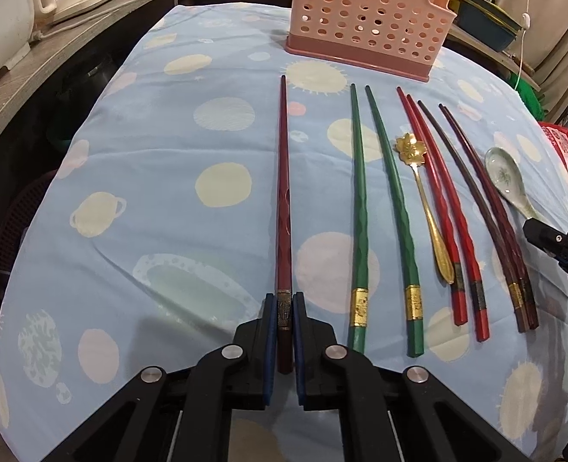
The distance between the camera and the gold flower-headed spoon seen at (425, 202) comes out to 16.7 cm.
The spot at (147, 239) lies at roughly 13.7 cm from the camera.
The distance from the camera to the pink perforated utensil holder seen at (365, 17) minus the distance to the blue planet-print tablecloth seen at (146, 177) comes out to 4.5 cm.
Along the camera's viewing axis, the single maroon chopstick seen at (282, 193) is 15.5 cm out.
